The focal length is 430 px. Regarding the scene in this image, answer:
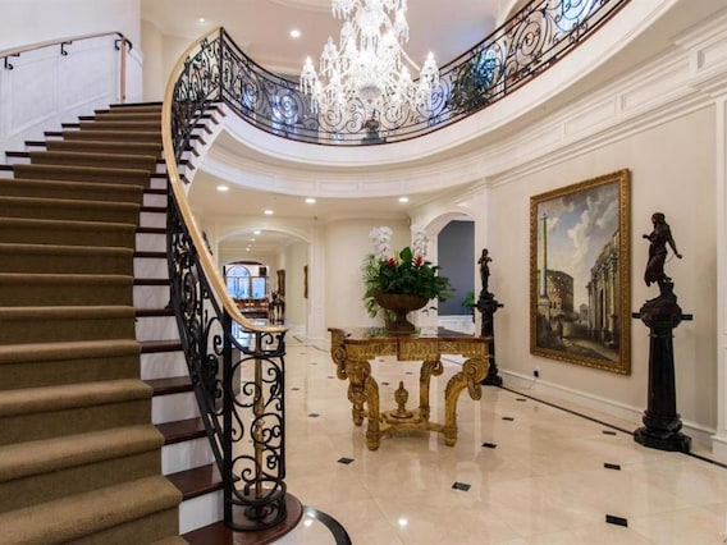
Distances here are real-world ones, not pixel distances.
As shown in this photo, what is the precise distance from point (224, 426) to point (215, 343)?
410mm

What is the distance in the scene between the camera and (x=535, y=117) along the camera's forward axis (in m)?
5.39

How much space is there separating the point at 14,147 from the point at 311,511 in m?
4.58

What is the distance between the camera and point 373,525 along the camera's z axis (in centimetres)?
243

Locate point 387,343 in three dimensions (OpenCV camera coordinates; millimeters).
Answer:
(190, 579, 3486)

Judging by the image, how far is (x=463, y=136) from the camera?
6.36 metres

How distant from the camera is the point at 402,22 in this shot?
199 inches

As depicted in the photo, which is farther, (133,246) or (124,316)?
(133,246)

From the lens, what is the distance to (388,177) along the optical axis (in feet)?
26.2

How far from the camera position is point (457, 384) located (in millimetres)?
3710

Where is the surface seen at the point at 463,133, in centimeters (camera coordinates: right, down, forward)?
(148, -205, 636)

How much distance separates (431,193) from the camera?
7899mm

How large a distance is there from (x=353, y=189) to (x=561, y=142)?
155 inches

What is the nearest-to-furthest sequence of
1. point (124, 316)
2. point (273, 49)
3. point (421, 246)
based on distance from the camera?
point (124, 316)
point (421, 246)
point (273, 49)

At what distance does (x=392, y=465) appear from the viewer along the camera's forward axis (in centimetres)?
327

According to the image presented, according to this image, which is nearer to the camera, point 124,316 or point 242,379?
point 124,316

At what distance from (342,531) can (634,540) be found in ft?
5.11

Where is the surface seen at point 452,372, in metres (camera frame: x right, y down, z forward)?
(1.45, 1.65, 7.05)

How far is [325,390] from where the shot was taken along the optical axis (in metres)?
5.72

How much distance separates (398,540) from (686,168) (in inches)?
154

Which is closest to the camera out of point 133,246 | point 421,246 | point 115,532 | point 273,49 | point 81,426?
point 115,532

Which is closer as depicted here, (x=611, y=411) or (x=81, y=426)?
(x=81, y=426)

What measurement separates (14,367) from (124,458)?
29.7 inches
